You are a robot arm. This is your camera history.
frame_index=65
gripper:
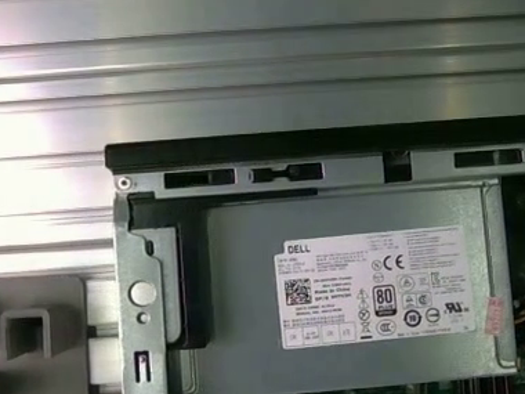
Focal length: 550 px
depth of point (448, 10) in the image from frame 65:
0.40 meters.
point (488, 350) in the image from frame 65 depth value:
0.22 meters.
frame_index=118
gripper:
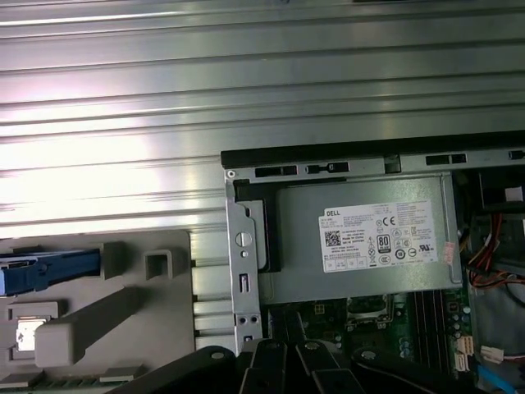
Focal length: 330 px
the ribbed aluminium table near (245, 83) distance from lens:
0.39 meters.
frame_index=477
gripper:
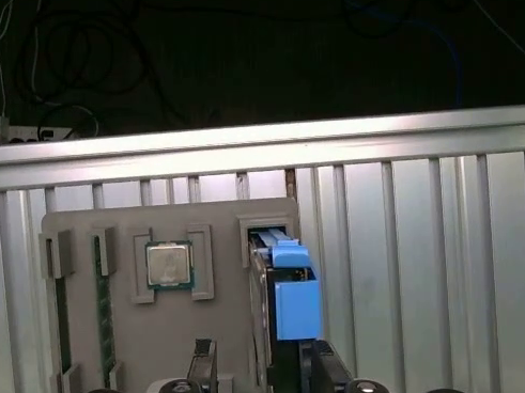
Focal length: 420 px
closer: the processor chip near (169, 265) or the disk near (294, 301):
The disk.
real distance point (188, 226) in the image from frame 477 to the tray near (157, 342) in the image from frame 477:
0.10 meters.
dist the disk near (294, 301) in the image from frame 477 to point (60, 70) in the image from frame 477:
1.19 meters.
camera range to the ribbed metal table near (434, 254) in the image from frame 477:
0.36 meters.
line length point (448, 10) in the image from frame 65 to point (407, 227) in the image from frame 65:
0.24 meters.
